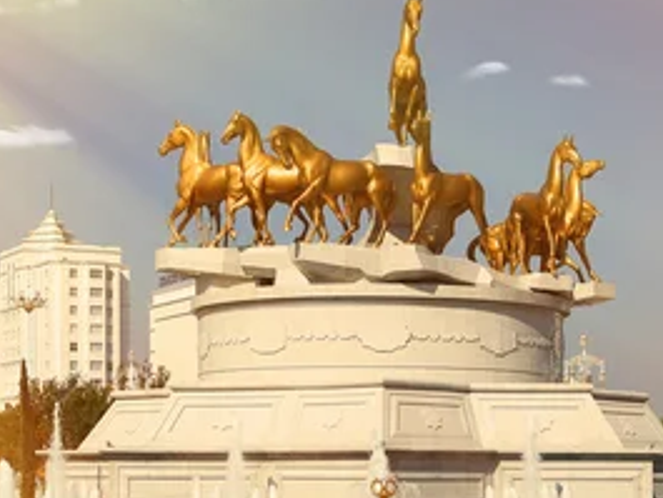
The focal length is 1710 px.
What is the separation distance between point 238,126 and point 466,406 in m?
11.6

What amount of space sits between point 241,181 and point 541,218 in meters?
10.5

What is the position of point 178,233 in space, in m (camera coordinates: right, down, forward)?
(-4.99, -0.49, 56.25)

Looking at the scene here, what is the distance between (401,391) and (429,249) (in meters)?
7.67

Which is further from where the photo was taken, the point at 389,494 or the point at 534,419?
the point at 534,419

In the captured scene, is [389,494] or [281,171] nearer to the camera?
[389,494]

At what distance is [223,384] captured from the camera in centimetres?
5277

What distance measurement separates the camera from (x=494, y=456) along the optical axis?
50.3m

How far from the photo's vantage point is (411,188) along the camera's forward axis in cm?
5585

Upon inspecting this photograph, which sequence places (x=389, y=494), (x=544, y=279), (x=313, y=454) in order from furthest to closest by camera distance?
1. (x=544, y=279)
2. (x=313, y=454)
3. (x=389, y=494)

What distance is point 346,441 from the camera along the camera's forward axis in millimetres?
48333

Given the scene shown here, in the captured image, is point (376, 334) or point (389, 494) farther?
point (376, 334)

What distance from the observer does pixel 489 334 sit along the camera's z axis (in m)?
54.4

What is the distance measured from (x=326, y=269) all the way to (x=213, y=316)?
15.5 feet

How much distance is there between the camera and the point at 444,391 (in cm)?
5103

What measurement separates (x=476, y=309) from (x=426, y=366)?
263 cm

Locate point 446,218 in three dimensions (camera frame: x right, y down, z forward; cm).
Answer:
(382, -99, 5674)

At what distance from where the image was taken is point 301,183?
53.6 metres

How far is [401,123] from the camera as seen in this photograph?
2200 inches

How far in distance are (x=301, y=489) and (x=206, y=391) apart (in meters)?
5.75

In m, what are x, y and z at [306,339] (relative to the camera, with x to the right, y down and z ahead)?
(-0.77, 2.80, 53.35)

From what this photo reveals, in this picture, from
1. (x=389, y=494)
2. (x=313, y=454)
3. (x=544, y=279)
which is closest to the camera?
(x=389, y=494)

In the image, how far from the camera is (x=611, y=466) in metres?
50.2
